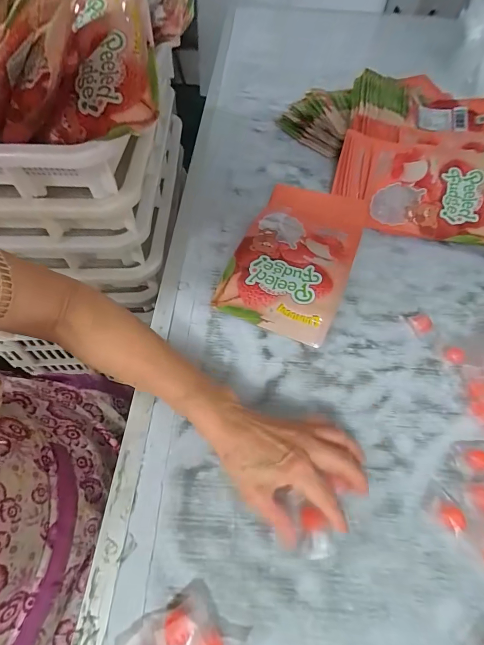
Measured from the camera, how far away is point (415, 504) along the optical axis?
12.99 inches

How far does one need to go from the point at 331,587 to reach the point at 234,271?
0.359m

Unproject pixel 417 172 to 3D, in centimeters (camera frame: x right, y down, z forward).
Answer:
(28.1, -24.1, 53.0)

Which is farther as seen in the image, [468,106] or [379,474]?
[468,106]

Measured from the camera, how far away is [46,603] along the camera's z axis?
0.282 meters

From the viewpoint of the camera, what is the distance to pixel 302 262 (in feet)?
1.514

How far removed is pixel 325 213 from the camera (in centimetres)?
53.5

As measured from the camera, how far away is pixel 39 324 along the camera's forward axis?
306 mm

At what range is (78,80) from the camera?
34.1cm

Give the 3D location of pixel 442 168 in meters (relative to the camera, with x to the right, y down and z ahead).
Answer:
(0.323, -0.247, 0.534)

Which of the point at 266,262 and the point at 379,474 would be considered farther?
the point at 266,262

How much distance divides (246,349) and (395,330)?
19.9 centimetres

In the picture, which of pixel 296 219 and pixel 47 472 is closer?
pixel 47 472

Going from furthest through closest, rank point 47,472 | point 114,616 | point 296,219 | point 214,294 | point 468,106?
point 468,106 → point 296,219 → point 214,294 → point 47,472 → point 114,616

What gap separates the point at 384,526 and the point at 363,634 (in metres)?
0.085

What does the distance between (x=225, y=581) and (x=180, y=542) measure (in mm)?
51

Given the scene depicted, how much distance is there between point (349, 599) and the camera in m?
0.287

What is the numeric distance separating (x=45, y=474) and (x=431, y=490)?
37.9 cm

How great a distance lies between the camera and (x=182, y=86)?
230.6cm

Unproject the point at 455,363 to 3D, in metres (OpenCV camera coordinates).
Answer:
(0.265, 0.051, 0.412)

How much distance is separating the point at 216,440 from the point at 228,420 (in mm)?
20

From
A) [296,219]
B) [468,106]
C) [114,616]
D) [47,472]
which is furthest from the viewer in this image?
[468,106]

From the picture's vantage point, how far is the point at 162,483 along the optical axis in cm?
33.3
